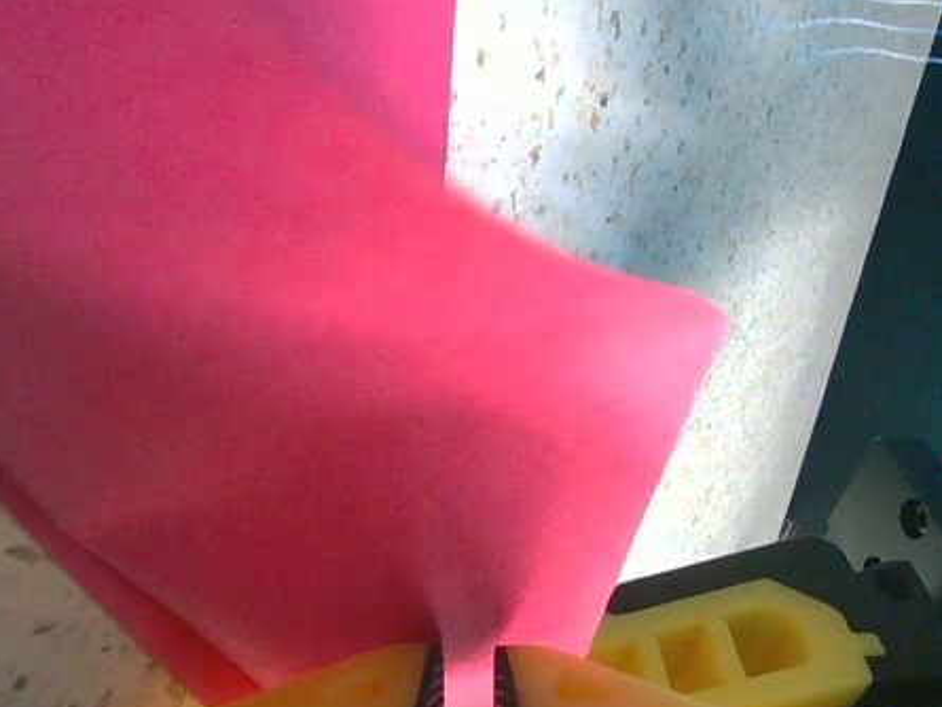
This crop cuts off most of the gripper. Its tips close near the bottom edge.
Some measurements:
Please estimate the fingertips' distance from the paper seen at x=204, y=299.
5.4 centimeters
